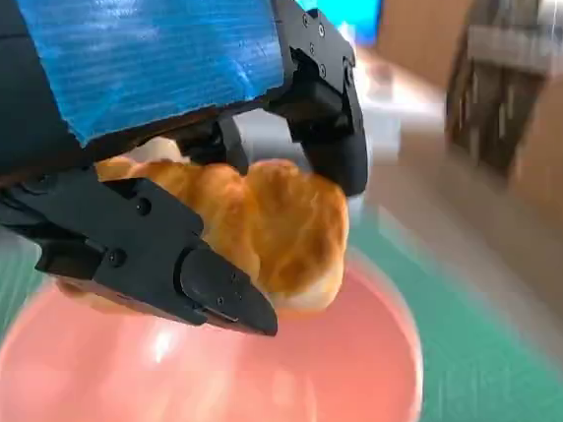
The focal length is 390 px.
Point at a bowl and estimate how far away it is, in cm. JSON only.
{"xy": [79, 370], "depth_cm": 19.2}
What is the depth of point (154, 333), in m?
0.242
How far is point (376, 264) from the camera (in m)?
0.414
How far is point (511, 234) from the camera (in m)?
2.157
